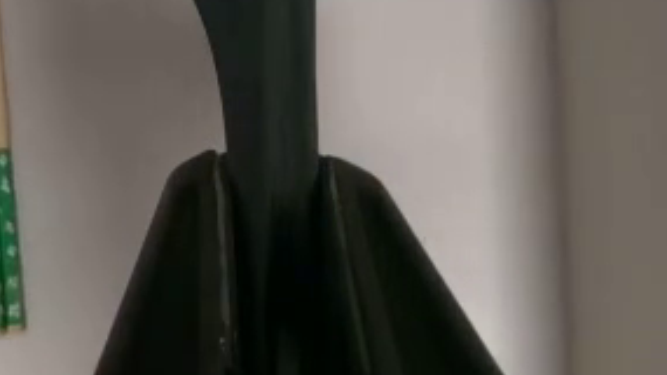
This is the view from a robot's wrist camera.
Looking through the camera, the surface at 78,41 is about 0.321 m away.
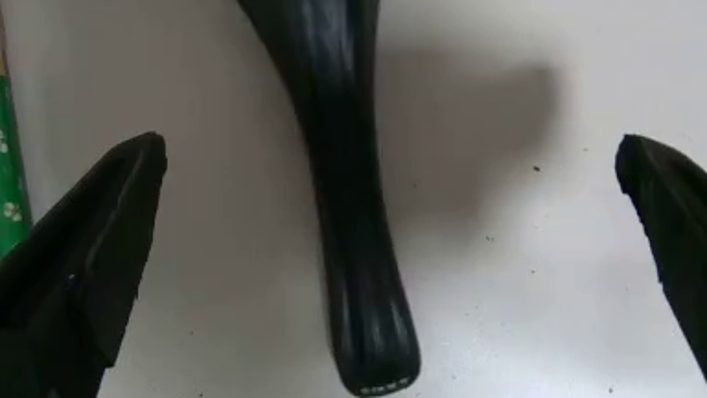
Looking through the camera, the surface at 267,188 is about 0.166 m away.
